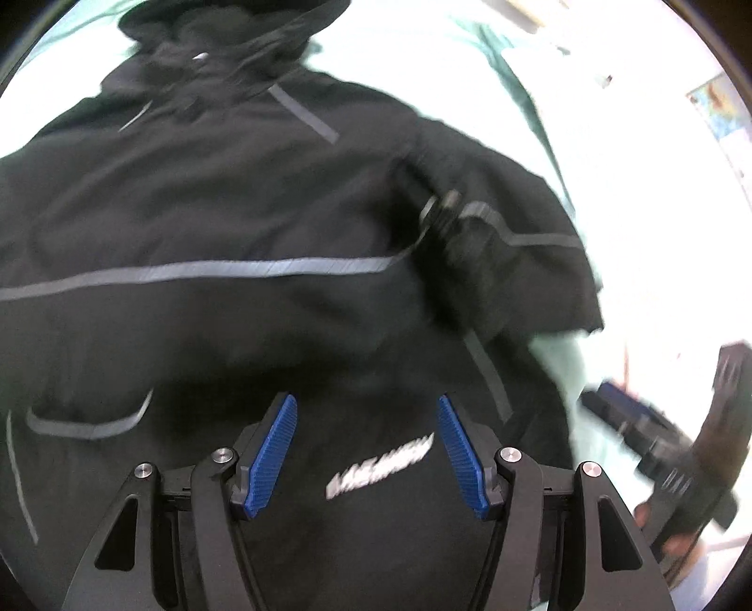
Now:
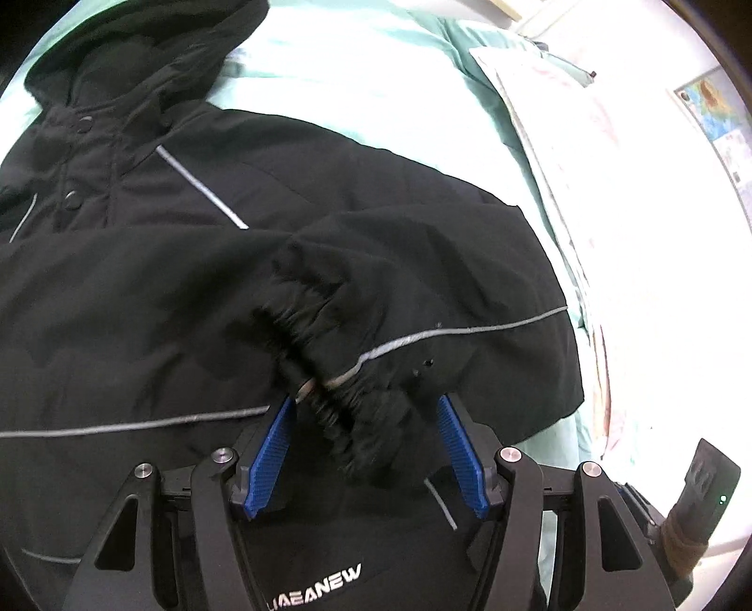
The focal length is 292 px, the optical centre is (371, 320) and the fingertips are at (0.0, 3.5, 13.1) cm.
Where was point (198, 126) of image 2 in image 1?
[303, 78]
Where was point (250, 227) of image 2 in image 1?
[353, 146]
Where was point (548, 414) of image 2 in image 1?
[574, 318]
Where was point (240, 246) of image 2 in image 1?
[347, 155]
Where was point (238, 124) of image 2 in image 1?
[334, 83]
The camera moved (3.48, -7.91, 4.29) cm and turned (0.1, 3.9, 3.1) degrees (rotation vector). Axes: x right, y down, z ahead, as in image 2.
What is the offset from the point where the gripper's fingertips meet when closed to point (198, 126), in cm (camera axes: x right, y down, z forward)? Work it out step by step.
In image 1: (303, 78)
Lens distortion: too large to triangulate
Estimated depth ≈ 14.2 cm
Right of the camera ≈ -12.1 cm
Down from the camera ≈ -13.5 cm
Offset = (right, down, depth) - fingertips = (-12.1, -13.5, 14.2) - (0.0, 3.5, 13.1) = (-12.1, -17.0, 1.1) cm
Between the fingers? no
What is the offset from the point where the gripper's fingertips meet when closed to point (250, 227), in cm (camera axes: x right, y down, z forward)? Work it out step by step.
In image 1: (353, 146)
Lens distortion: too large to triangulate
Estimated depth ≈ 15.6 cm
Right of the camera ≈ -7.1 cm
Down from the camera ≈ -5.5 cm
Offset = (right, down, depth) - fingertips = (-7.1, -5.5, 15.6) - (0.0, 3.5, 13.1) = (-7.1, -9.0, 2.5) cm
Between the fingers? no
